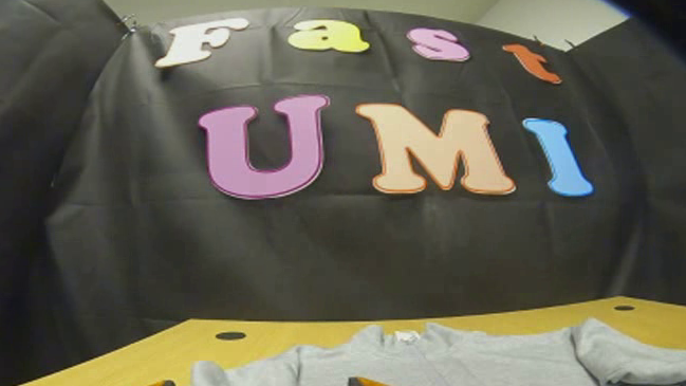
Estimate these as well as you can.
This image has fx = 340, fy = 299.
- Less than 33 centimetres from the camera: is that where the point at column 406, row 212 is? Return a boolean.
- False
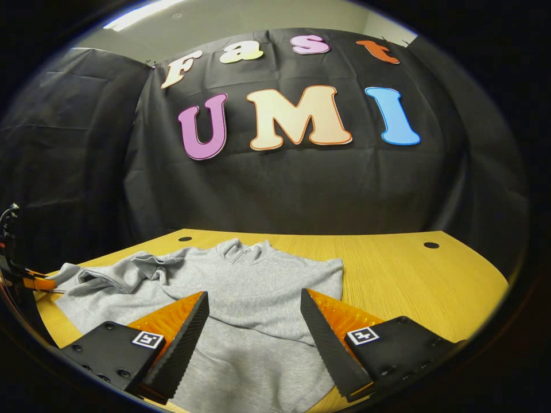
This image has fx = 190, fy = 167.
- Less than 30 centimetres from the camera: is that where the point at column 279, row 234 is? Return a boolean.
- False
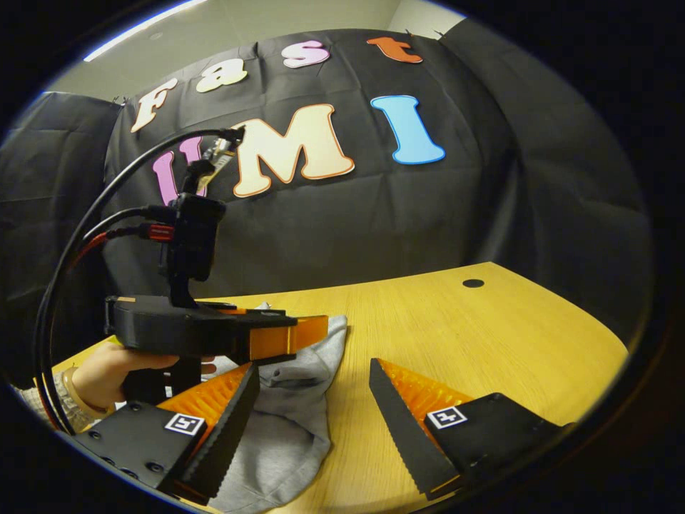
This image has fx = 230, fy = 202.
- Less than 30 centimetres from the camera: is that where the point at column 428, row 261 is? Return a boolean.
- False
